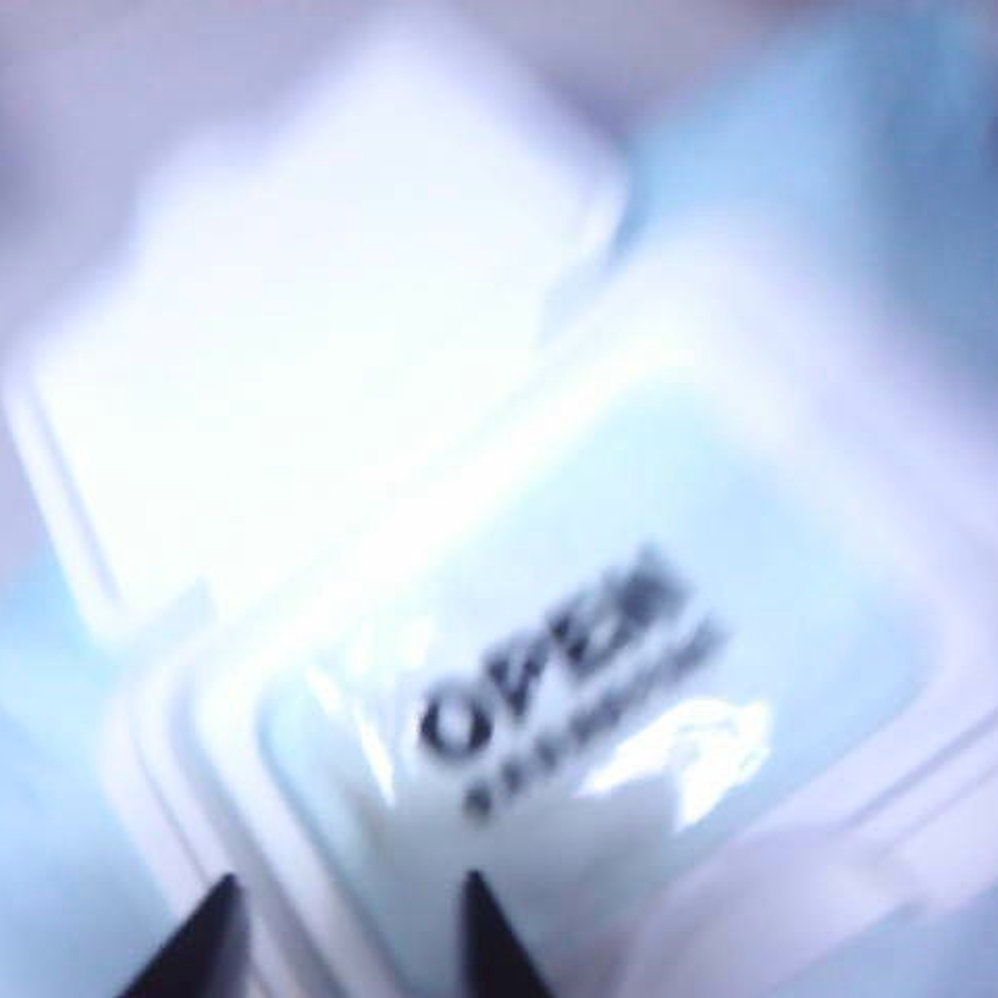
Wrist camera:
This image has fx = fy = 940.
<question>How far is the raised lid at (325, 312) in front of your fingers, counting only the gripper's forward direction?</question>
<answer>Approx. 7.8 cm.</answer>
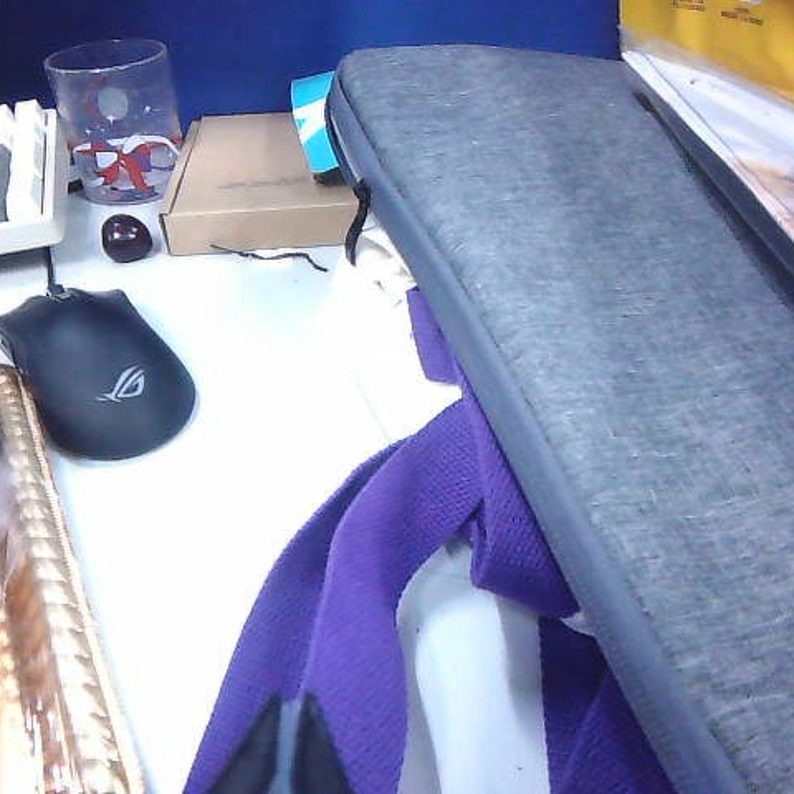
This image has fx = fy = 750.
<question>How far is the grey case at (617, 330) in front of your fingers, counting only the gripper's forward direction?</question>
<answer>Approx. 13.6 cm.</answer>
